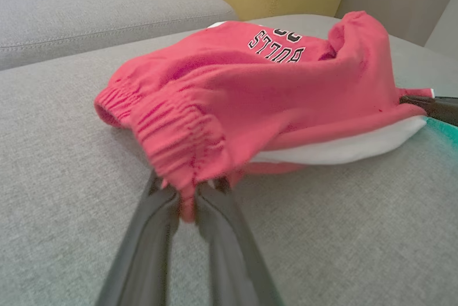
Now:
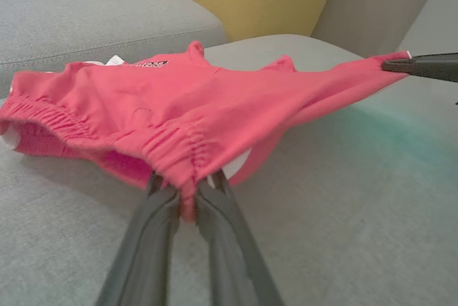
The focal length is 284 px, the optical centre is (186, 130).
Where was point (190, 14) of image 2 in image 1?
[199, 0]
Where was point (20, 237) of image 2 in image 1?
out of view
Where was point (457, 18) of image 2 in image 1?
out of view
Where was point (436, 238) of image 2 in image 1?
[444, 193]
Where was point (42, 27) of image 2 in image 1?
[50, 14]
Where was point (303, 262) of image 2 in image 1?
[269, 203]
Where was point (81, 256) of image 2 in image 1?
[28, 184]
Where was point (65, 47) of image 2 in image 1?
[71, 31]
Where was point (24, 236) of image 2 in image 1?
out of view
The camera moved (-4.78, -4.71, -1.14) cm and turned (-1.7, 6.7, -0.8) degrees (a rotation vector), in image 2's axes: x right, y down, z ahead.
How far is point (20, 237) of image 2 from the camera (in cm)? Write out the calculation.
In image 1: out of view, so can't triangulate
Depth: about 16.3 cm
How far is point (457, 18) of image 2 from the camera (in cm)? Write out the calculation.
In image 1: out of view, so can't triangulate
Depth: about 79.6 cm
